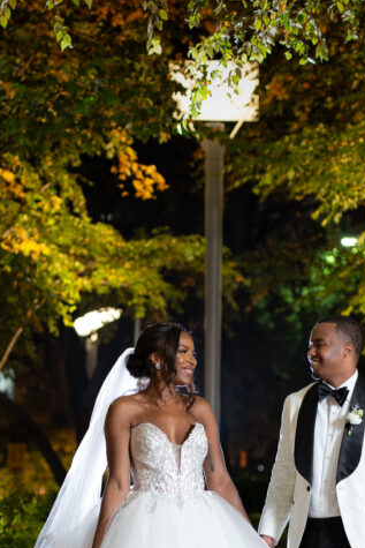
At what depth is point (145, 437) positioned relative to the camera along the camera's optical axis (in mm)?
6901

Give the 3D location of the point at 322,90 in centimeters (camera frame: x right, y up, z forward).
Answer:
(190, 247, 1808)

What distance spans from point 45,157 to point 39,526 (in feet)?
13.8

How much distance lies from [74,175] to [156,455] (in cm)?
1239

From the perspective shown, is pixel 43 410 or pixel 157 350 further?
pixel 43 410

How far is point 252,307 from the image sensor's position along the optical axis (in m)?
30.9

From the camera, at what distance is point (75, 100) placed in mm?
13025

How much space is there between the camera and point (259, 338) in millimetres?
32030

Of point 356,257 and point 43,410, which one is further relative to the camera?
point 43,410

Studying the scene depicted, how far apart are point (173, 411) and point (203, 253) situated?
1323cm

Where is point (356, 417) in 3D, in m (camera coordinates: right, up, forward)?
(0.88, -0.72, 6.71)

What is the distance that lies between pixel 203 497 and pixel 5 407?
2419 cm

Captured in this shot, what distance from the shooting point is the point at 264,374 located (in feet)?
111

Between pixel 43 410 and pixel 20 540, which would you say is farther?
pixel 43 410

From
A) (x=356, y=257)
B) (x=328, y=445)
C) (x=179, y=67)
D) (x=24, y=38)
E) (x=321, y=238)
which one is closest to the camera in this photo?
(x=328, y=445)

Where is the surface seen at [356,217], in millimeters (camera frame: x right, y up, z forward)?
(4357, 1414, 33466)

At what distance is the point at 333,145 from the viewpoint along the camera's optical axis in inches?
607

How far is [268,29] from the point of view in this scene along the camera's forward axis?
8391 mm

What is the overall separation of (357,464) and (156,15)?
120 inches

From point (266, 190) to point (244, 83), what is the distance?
20.9ft

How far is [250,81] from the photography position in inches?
439

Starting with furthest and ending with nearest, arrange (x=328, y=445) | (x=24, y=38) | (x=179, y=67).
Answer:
(x=24, y=38) > (x=179, y=67) > (x=328, y=445)

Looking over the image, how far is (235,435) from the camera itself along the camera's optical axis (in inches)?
1607
